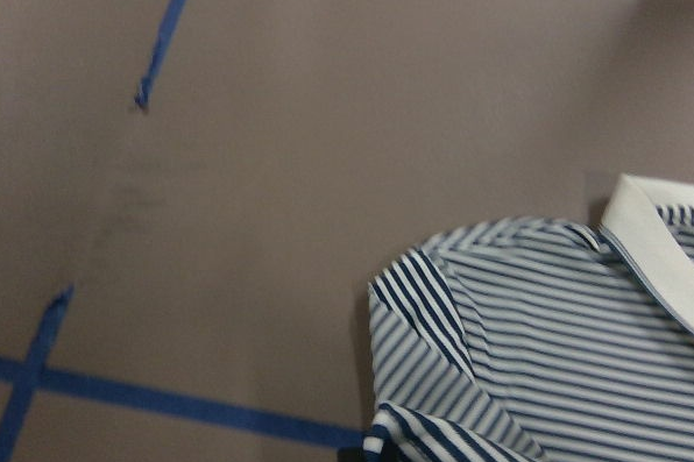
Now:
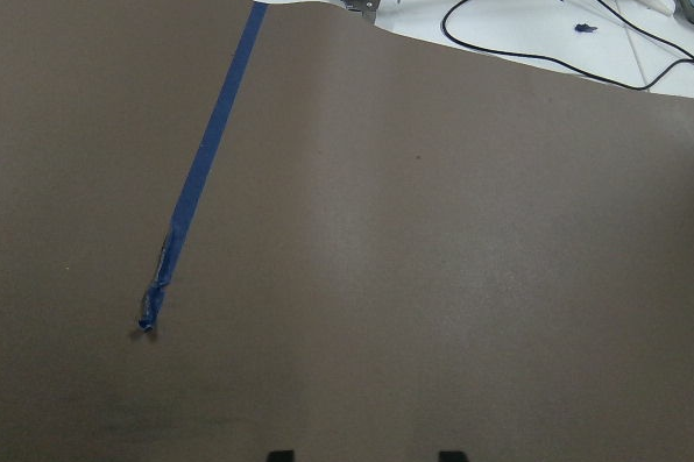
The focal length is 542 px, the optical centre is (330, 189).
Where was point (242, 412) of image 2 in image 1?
[211, 161]
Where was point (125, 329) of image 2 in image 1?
[124, 106]
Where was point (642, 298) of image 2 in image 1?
[543, 97]
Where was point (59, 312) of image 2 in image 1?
[75, 93]
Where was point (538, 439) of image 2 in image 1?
[433, 185]
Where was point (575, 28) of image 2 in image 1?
out of view
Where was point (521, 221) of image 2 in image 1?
[449, 38]
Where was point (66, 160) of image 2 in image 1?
out of view
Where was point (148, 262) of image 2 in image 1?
[140, 61]
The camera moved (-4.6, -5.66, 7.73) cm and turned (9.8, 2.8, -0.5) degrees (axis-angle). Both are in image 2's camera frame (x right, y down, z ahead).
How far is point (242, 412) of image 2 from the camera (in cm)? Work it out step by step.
Same point in image 1: (211, 161)
Lens distortion: small
Corrected for the turn = (211, 161) rotated by (-9.8, -2.8, 0.5) degrees = (182, 253)
Disparity in y = 253 − 412 = -159 px
Pixels from centre = 253 − 189 = 64 px
Depth = (focal length × move down − pixels from centre × move ahead) / disparity = (542 × (-5.66) − 64 × 7.73) / (-159) = (-3067.72 − 494.72) / (-159) = -3562.44 / (-159) = 22.4 cm
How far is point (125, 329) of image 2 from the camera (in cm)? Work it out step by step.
Same point in image 1: (124, 106)
Lens distortion: small
Corrected for the turn = (124, 106) rotated by (-9.8, -2.8, 0.5) degrees = (96, 197)
Disparity in y = 197 − 329 = -132 px
Pixels from centre = 197 − 189 = 8 px
Depth = (focal length × move down − pixels from centre × move ahead) / disparity = (542 × (-5.66) − 8 × 7.73) / (-132) = (-3067.72 − 61.84) / (-132) = -3129.56 / (-132) = 23.7 cm
